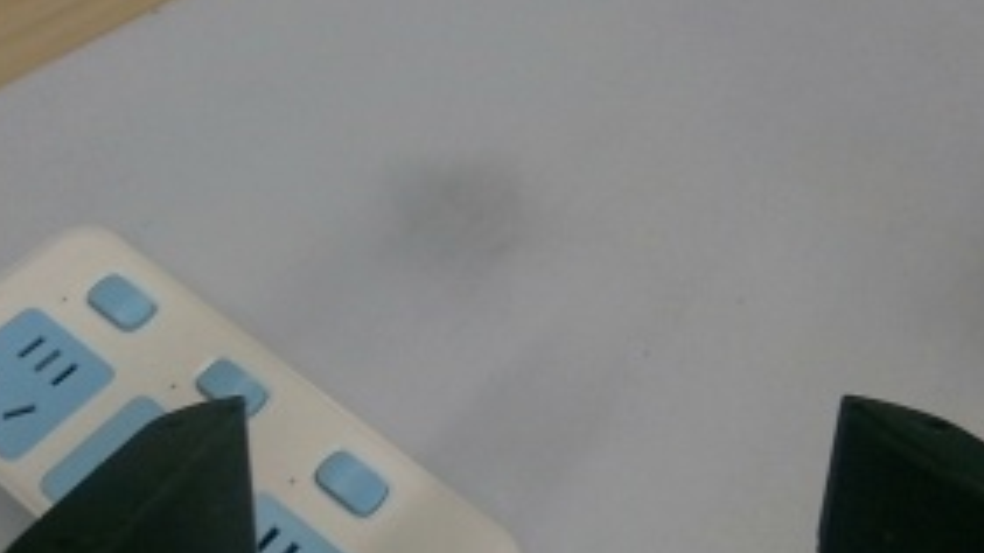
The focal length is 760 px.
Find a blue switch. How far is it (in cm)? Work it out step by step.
Location: (351, 484)
Edges: (328, 459), (377, 508)
Size in the image = √((377 − 328)² + (508 − 459)²) = 69 px
Physical size ≈ 1.9 cm
Distance = focal length × physical size ÷ size in the image = 760 × 1.9 ÷ 69 = 20.9 cm
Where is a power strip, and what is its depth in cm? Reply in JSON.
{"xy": [78, 348], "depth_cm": 20.4}
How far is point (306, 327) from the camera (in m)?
0.252
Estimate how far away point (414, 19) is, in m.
0.335
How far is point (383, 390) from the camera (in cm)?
24.5
